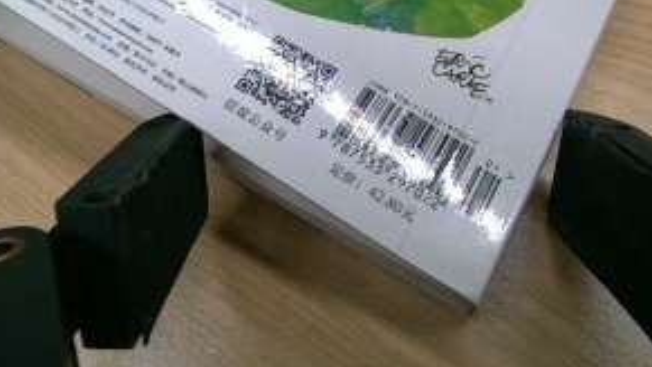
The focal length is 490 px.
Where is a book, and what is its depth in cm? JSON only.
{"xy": [346, 5], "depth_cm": 9.4}
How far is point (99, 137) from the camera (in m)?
0.119
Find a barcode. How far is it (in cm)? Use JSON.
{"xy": [395, 137], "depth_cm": 8.4}
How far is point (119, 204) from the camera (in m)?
0.061
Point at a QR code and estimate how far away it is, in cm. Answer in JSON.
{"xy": [287, 81], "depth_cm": 9.7}
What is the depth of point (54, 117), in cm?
12.3
